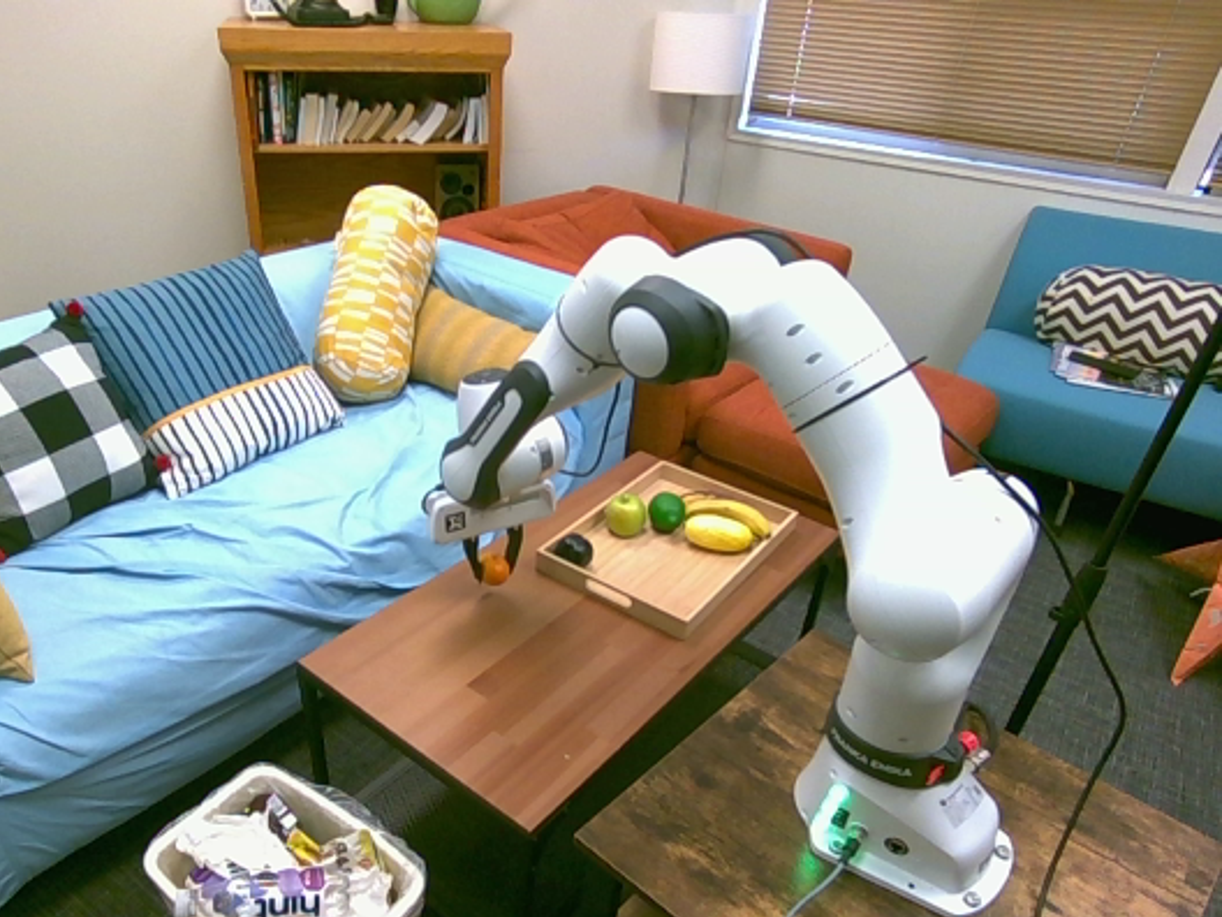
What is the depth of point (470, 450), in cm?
114.8
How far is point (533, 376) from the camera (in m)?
1.038
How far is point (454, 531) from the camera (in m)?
1.364
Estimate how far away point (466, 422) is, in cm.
125.9
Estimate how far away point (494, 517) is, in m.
1.374
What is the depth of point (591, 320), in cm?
98.3
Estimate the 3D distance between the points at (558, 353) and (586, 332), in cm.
4.4
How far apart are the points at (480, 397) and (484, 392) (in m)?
0.009
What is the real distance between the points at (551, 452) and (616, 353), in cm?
23.7
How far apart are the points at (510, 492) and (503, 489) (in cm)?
1.8
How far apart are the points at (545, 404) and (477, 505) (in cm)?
19.2
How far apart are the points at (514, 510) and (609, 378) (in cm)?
38.1
